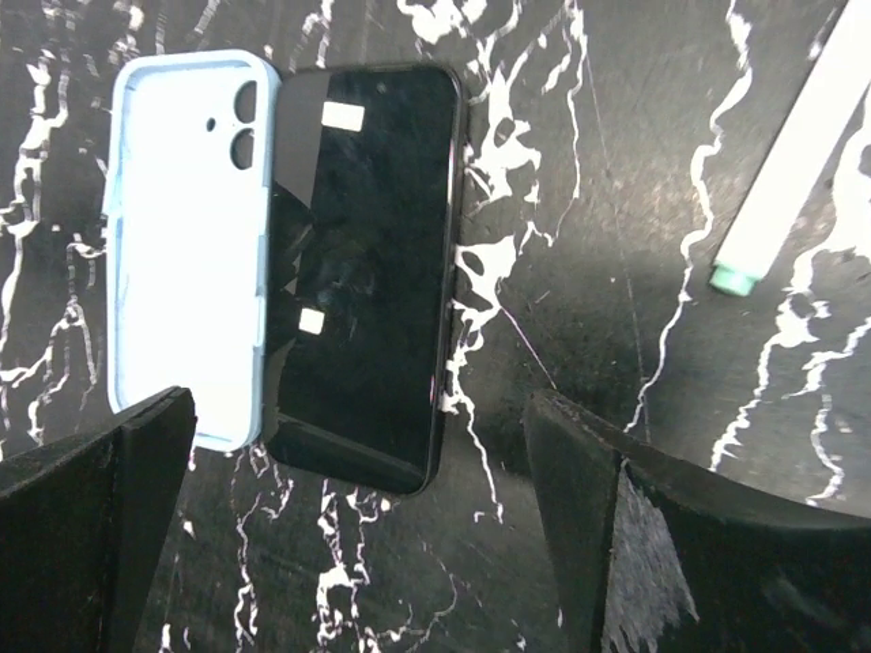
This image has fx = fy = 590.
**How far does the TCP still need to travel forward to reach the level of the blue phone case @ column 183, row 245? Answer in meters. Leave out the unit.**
0.102

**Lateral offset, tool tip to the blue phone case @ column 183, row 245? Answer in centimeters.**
left 7.5

